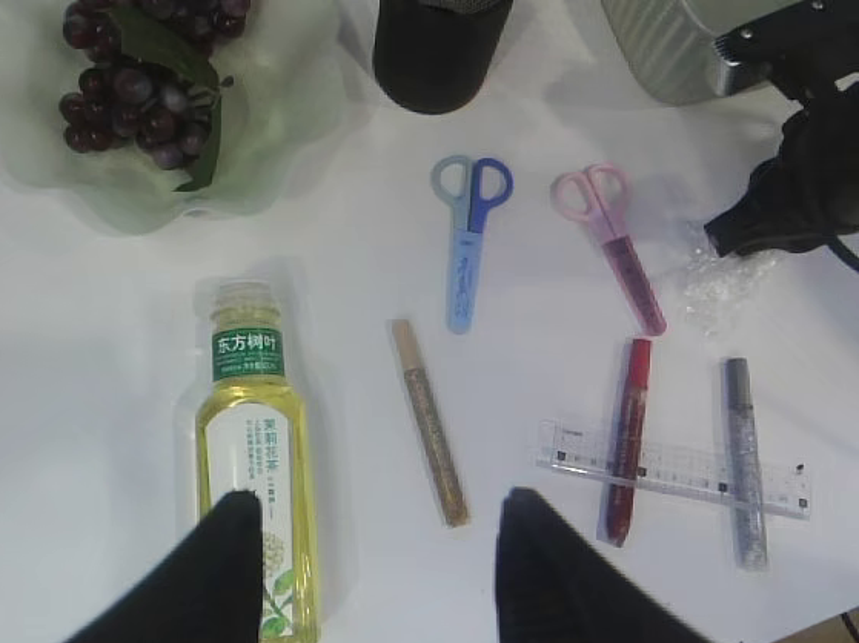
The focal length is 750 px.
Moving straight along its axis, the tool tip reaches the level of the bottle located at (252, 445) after 248 millimetres.
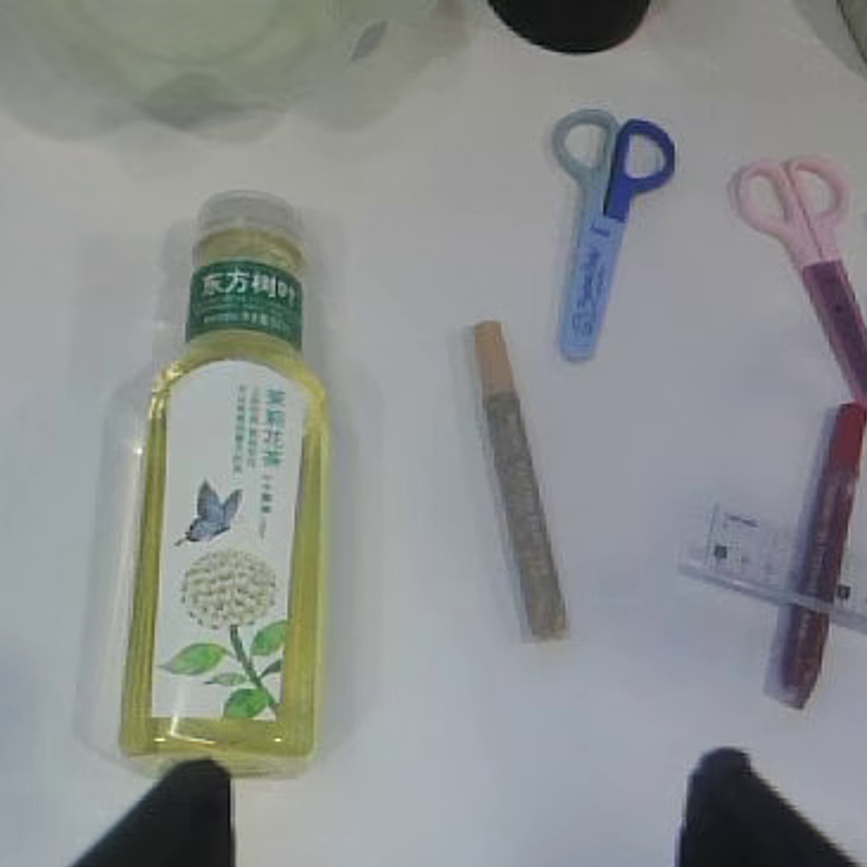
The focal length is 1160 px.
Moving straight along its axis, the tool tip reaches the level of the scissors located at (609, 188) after 415 millimetres.
